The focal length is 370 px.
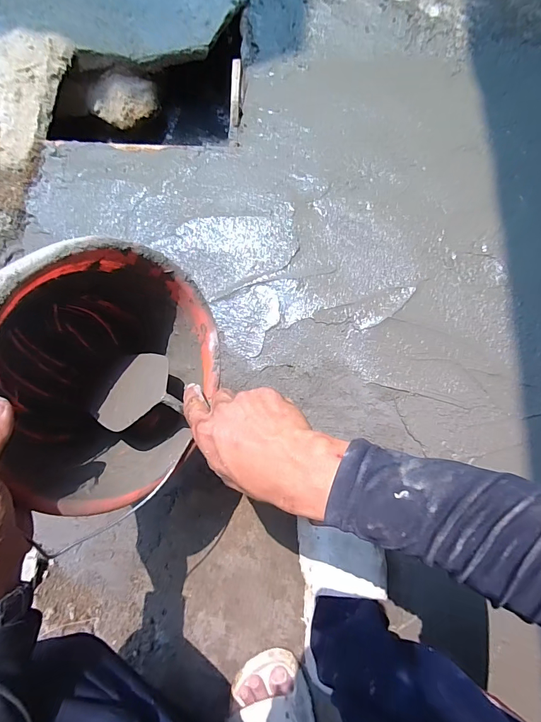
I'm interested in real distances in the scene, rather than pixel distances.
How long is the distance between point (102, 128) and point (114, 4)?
0.279 m

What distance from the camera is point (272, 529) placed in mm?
594

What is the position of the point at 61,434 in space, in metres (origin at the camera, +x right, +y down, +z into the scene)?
(-0.252, 0.088, 0.444)

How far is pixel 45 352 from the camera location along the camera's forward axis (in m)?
0.440

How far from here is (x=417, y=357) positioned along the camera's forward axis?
62.6 centimetres

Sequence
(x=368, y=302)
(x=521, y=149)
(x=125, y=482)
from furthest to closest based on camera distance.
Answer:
(x=521, y=149)
(x=368, y=302)
(x=125, y=482)

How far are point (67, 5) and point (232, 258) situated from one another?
2.710 feet

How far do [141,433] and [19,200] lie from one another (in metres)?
0.597

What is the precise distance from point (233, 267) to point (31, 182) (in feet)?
1.461

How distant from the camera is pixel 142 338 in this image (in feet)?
1.549

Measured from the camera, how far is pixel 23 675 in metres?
0.271

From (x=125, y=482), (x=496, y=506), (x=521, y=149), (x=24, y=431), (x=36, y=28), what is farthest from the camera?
(x=36, y=28)

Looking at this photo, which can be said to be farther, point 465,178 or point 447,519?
point 465,178

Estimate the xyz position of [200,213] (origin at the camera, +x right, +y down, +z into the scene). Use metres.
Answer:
(-0.132, -0.276, 0.688)

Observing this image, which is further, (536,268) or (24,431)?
(536,268)

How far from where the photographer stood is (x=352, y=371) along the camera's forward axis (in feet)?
2.076

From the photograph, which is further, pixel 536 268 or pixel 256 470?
pixel 536 268

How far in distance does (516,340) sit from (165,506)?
656 mm

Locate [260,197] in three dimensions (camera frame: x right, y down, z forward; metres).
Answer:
(-0.020, -0.307, 0.693)

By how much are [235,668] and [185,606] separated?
0.386 feet

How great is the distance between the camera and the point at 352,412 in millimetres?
622

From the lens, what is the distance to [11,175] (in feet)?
2.364

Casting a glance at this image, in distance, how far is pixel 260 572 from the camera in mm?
593
